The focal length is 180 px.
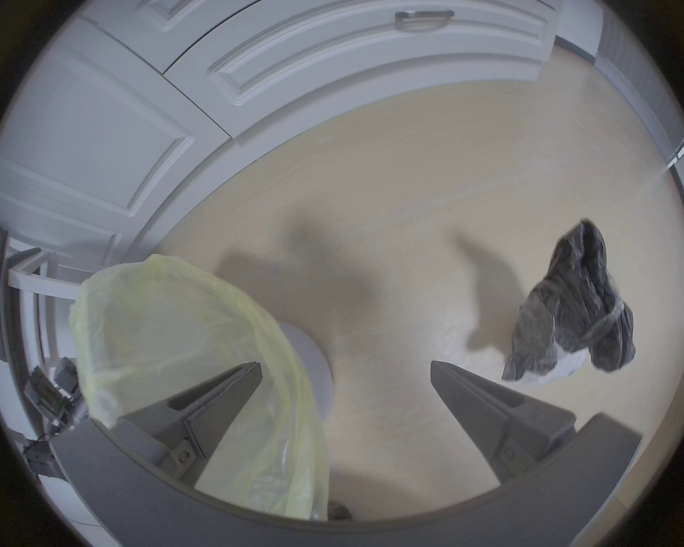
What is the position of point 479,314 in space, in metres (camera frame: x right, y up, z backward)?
(0.175, -0.052, -0.199)

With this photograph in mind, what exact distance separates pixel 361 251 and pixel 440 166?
185 mm

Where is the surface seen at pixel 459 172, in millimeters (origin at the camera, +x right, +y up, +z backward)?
(178, 153, -231)

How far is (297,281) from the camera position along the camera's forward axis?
27.8cm

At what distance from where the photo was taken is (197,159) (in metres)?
0.28

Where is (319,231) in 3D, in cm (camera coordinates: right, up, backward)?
(-3.4, 6.4, -28.0)

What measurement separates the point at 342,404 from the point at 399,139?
0.43m

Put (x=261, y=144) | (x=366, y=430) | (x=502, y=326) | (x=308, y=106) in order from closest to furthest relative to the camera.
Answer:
(x=502, y=326)
(x=366, y=430)
(x=308, y=106)
(x=261, y=144)

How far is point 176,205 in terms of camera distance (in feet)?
1.19

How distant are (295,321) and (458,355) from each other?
23.1cm

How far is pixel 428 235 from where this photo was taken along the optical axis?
233mm

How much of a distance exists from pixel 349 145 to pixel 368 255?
21.0cm

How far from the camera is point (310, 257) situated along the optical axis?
10.93 inches

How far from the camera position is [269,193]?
1.066 ft

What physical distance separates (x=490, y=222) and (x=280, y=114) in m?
0.40

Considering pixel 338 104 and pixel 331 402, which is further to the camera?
pixel 338 104

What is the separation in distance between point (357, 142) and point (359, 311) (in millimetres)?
287

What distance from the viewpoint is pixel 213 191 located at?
388 millimetres

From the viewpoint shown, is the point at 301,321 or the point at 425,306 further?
the point at 301,321

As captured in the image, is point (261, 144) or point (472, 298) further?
point (261, 144)

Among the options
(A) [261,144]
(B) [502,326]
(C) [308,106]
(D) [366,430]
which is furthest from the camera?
(A) [261,144]

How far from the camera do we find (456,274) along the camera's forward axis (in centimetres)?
21.5

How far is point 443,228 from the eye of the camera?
0.23m
